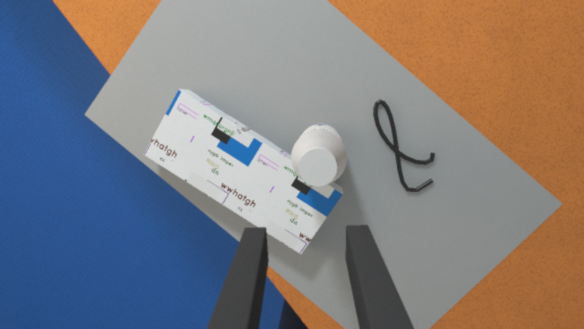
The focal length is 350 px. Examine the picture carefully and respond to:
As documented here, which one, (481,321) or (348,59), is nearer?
(348,59)

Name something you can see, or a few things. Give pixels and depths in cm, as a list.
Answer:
- bottle (318, 158): 27.3 cm
- box (240, 170): 41.0 cm

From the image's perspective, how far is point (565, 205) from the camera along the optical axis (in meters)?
0.415

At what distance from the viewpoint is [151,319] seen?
131.7 cm

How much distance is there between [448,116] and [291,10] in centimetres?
22.0

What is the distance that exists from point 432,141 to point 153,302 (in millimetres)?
1239

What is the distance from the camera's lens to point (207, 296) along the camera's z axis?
1.278 meters

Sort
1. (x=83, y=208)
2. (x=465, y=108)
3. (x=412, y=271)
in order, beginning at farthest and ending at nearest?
(x=83, y=208) > (x=412, y=271) > (x=465, y=108)

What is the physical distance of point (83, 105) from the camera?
3.940 ft

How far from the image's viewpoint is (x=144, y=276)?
128.9 centimetres

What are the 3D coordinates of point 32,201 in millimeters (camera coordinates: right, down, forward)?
(-946, 135, 1281)

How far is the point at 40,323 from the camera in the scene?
1366 millimetres

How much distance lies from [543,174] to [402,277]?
20.5 centimetres

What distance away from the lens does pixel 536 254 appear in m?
0.428

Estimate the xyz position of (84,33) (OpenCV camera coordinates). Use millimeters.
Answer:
(-256, -162, 434)

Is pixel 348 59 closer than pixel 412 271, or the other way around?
pixel 348 59

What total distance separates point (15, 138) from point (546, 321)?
155.2 cm

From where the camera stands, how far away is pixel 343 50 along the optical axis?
1.339ft
